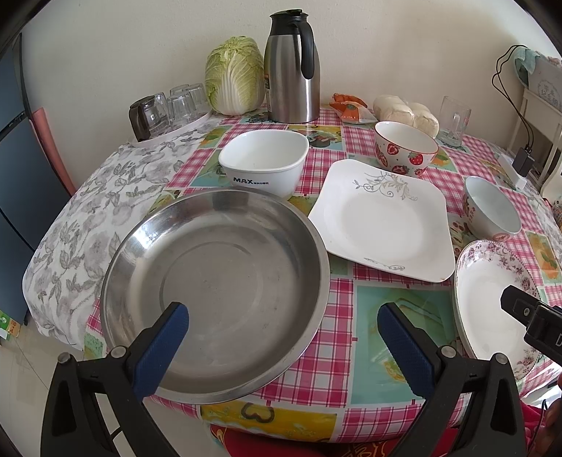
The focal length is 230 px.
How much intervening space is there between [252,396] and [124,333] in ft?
0.45

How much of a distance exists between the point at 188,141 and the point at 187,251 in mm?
324

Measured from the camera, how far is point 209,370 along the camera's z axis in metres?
0.16

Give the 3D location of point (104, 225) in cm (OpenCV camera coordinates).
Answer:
(-29.4, -0.9, 29.0)

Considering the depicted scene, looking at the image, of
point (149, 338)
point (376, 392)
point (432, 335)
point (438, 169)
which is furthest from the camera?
point (438, 169)

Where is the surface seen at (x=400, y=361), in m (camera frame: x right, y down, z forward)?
(0.052, 0.056, 0.074)

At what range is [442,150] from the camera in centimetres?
38.6

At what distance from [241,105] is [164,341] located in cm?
53.4

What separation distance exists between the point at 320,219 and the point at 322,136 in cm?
25.5

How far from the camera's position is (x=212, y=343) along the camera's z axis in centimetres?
17.4

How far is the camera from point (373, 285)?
20.5 cm

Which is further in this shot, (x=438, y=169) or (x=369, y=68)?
(x=369, y=68)

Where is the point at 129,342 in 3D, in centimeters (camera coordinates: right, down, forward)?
(-14.5, 10.6, 15.5)

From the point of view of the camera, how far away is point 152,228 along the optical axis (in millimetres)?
243

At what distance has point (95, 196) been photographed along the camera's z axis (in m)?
0.35

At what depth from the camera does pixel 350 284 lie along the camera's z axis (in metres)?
0.21

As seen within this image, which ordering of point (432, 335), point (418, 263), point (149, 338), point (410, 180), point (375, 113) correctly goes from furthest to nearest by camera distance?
point (375, 113), point (410, 180), point (418, 263), point (432, 335), point (149, 338)

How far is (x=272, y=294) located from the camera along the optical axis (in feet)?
0.67

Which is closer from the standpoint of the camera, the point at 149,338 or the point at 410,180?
the point at 149,338

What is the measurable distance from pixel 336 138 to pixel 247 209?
260 mm

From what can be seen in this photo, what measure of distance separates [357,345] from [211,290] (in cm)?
14.8

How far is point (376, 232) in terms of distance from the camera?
0.797ft
